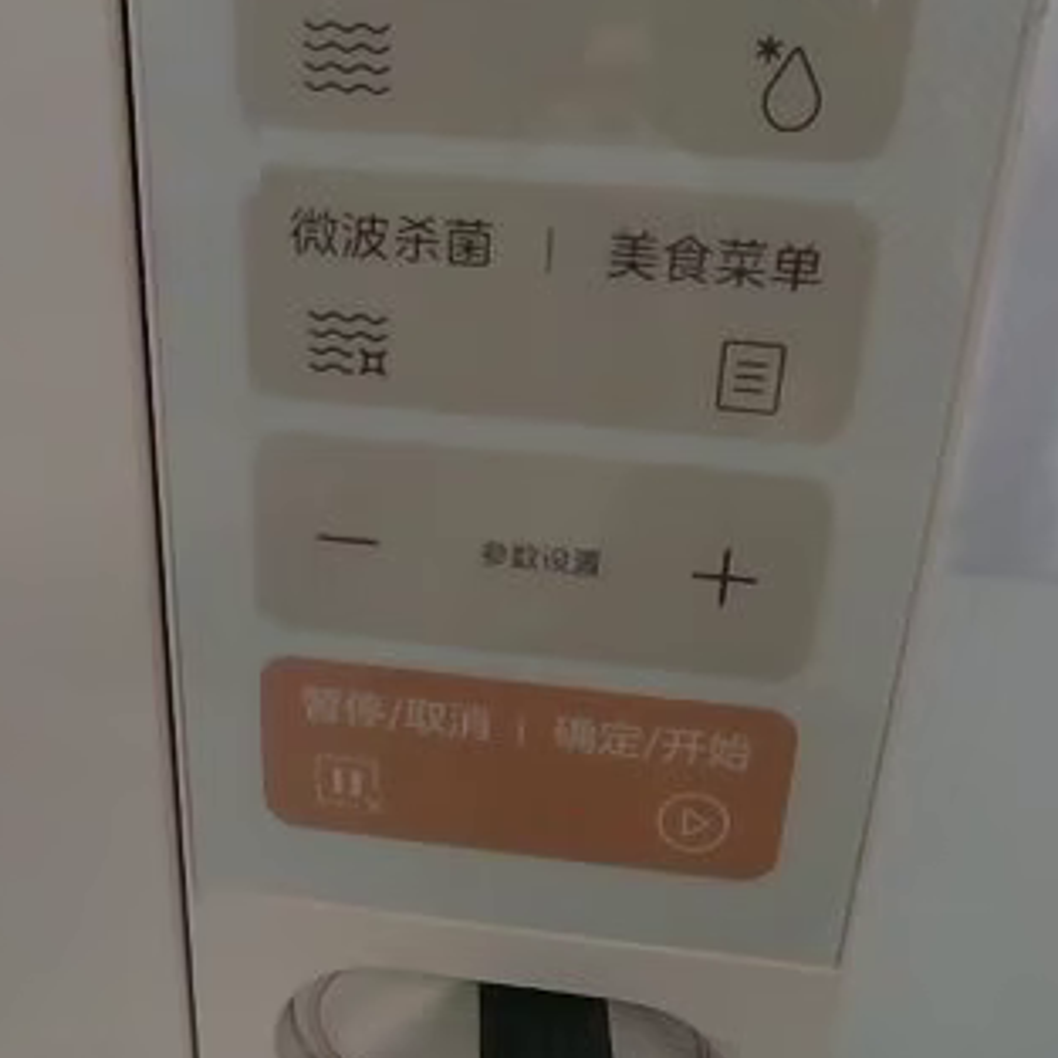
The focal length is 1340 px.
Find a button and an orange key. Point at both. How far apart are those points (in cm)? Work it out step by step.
Button: pixel (380, 1025), depth ≈ 16.9 cm
Orange key: pixel (529, 765), depth ≈ 14.6 cm
Gap in the image plane ≈ 4.1 cm
Depth gap = 16.9 − 14.6 = 2.3 cm
Straight-line distance = √(gap in the image plane² + depth gap²) = √(4.1² + 2.3²) = 4.7 cm
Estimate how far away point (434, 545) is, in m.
0.14
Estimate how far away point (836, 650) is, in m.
0.14
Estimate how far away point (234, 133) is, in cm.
12.0
